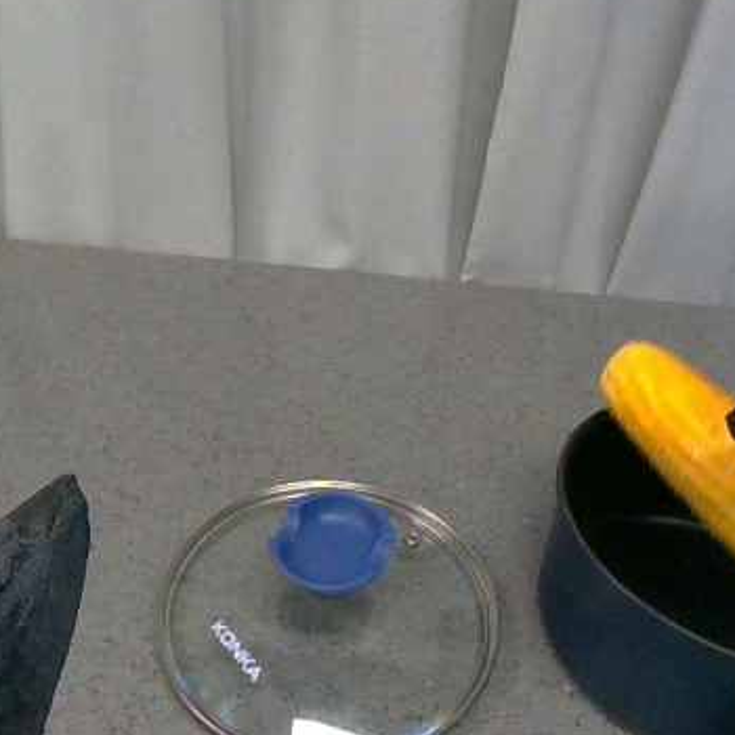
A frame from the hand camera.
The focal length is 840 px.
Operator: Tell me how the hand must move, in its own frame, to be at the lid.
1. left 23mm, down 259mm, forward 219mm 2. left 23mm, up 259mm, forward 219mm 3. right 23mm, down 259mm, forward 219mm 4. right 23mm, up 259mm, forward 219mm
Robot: 1. left 23mm, down 259mm, forward 219mm
